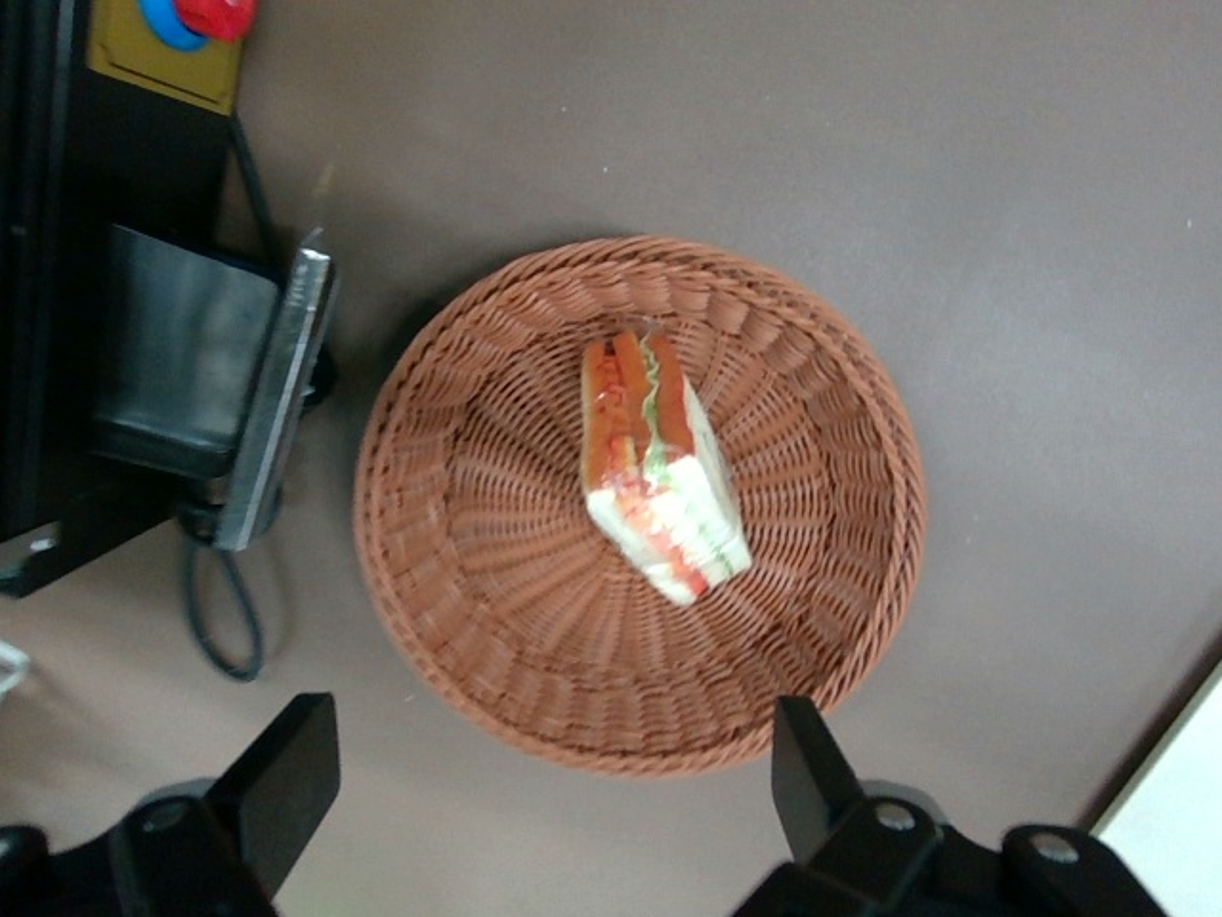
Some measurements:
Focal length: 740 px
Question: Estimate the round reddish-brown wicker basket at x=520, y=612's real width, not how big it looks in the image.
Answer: 29.0 cm

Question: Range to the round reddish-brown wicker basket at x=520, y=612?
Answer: 44.7 cm

